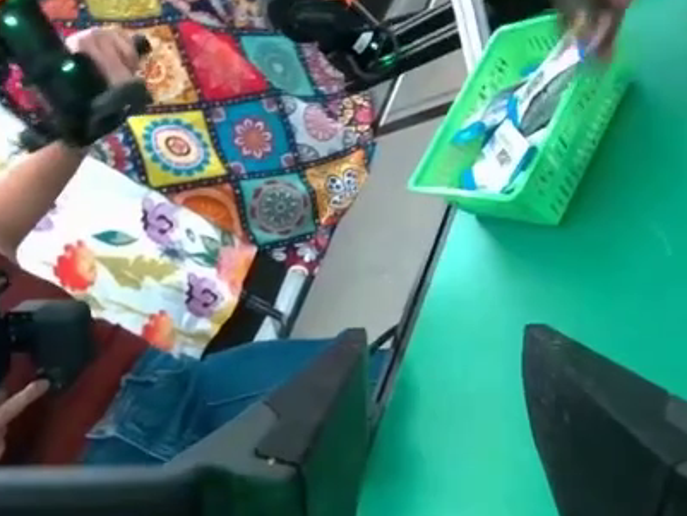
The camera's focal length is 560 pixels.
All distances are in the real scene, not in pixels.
The spot at (x=216, y=424) to the spot at (x=338, y=287), how far? Answer: 54.9 inches
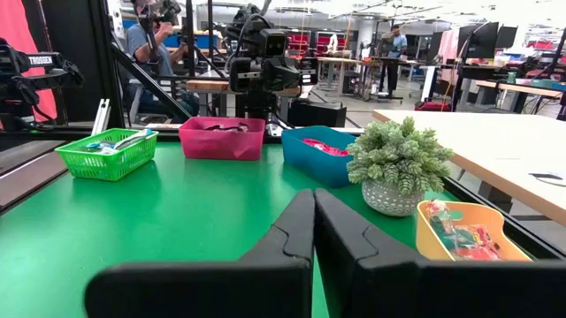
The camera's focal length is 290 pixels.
The spot at (x=76, y=81) to the spot at (x=475, y=31), how far? Answer: 150.2 inches
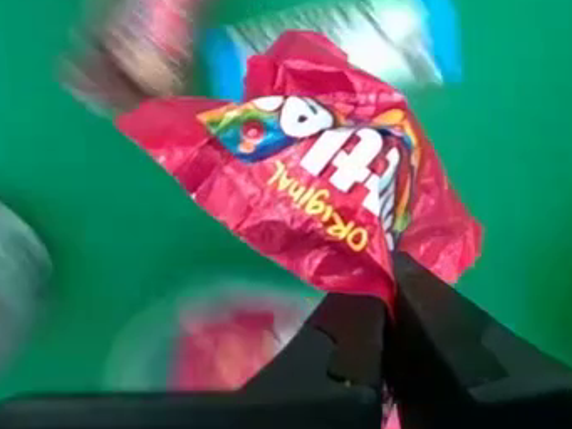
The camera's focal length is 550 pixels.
The spot at (x=192, y=24) to the spot at (x=299, y=208), how far? Answer: 4.9 inches
